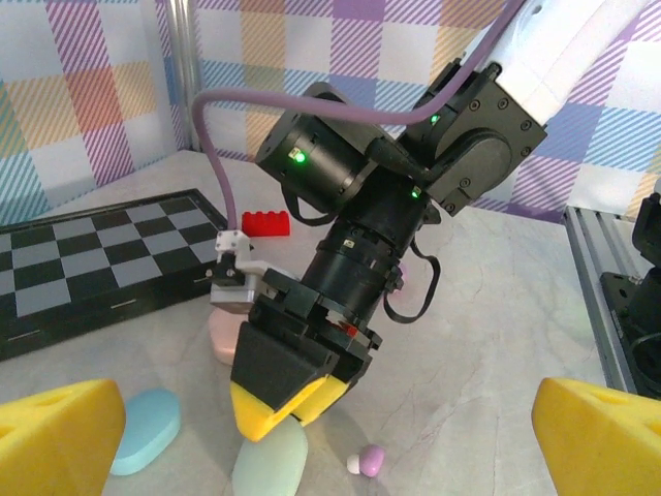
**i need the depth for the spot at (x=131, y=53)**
approx. 69 cm

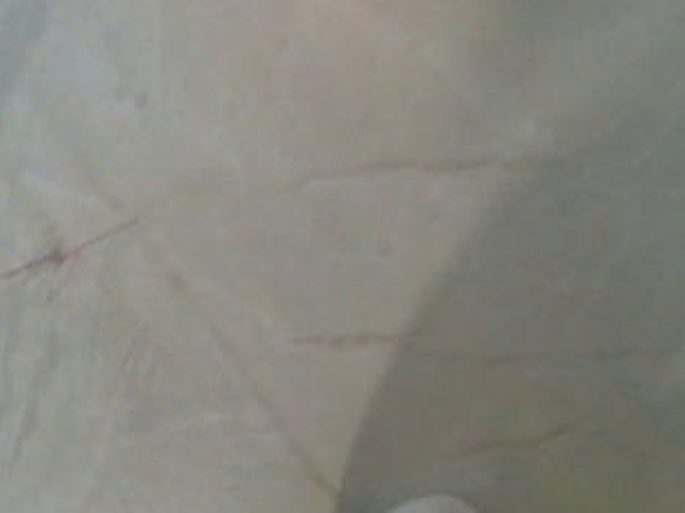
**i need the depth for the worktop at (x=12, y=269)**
approx. 11 cm

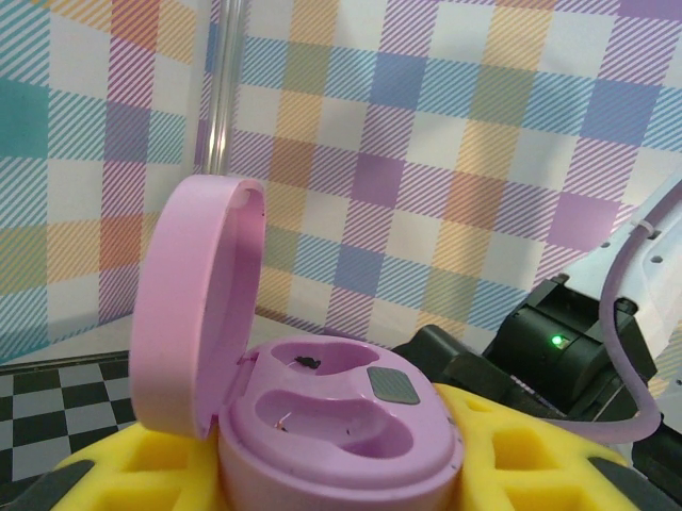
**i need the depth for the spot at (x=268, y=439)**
approx. 6 cm

